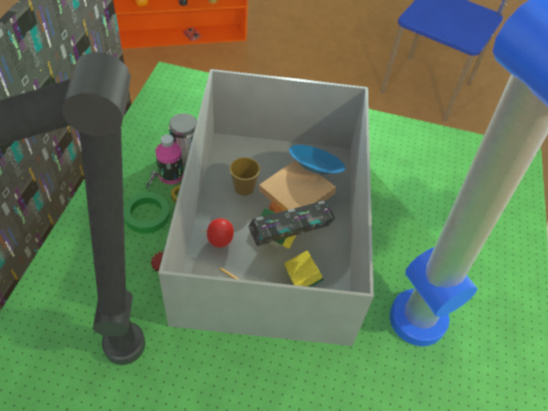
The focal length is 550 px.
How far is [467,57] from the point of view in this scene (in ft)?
8.801

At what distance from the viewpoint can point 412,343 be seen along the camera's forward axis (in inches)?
47.27

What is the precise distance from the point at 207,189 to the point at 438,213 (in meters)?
0.606

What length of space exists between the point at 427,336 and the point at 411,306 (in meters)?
0.076

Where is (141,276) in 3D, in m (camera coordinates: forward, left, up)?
(1.266, 0.301, -0.163)

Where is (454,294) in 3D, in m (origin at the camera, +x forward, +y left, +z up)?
(1.041, -0.341, -0.168)

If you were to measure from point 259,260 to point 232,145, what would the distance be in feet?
1.247

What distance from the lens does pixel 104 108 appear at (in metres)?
0.600

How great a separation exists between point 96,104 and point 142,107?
3.434 feet

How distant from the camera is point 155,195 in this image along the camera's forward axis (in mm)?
1383

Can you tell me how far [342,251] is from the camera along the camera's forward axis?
1343 mm

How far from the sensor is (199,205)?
1.400 metres

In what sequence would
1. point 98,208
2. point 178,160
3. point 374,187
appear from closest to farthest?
point 98,208 < point 178,160 < point 374,187

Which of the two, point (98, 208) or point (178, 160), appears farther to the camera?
point (178, 160)

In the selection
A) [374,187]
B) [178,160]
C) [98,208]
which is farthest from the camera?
[374,187]

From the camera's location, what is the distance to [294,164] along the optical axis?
139.2 centimetres

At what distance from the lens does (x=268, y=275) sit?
128.7 cm

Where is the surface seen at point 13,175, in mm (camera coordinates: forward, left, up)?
(1344, 628, 71)

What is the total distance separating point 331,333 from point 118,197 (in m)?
0.591

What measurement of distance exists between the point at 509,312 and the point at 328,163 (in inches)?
22.08

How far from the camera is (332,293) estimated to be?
1.025 m
